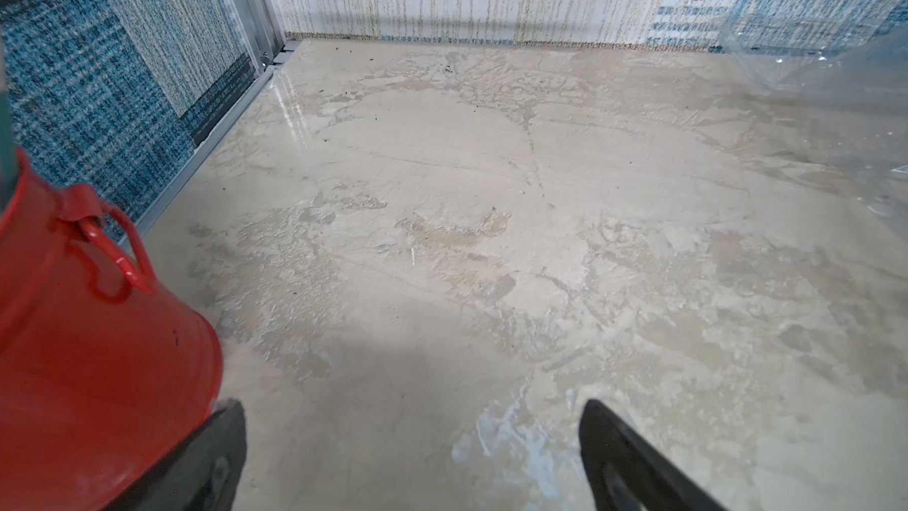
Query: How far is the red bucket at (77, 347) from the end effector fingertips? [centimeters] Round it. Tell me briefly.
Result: The straight-line distance between the gripper tips and the red bucket at (77, 347) is 11 centimetres.
